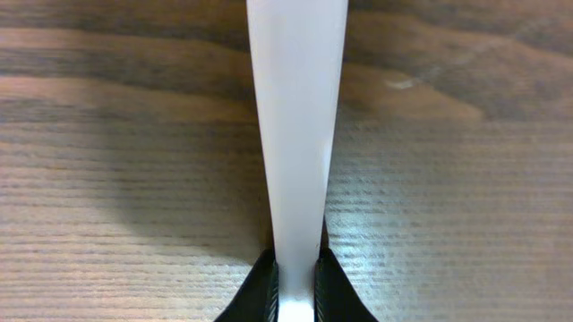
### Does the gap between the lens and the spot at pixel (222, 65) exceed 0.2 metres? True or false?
false

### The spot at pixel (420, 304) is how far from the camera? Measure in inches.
4.4 inches or so.

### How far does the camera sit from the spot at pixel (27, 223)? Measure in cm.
Maybe 8.9 centimetres.

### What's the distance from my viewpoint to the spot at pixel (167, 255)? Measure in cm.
9.6 centimetres, roughly.

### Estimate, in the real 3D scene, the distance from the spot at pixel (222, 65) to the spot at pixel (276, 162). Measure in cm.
roughly 2.8 centimetres

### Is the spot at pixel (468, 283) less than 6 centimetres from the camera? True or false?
false

